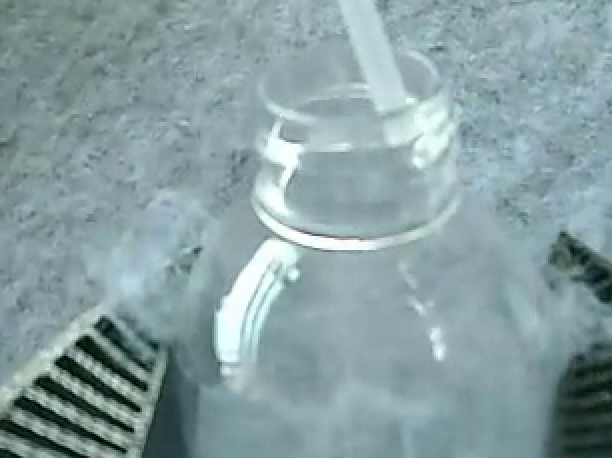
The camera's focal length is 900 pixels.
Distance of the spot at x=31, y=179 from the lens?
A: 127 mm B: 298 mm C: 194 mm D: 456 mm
B: 298 mm
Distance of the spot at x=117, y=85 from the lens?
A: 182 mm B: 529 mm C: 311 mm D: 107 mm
C: 311 mm
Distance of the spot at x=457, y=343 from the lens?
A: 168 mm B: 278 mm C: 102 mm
C: 102 mm
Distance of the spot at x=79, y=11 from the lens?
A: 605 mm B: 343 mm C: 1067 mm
B: 343 mm
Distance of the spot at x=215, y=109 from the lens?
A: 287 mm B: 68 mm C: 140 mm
A: 287 mm
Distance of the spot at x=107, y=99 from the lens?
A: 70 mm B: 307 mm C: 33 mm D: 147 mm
B: 307 mm
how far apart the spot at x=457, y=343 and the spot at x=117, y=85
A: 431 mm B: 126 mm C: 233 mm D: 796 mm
C: 233 mm
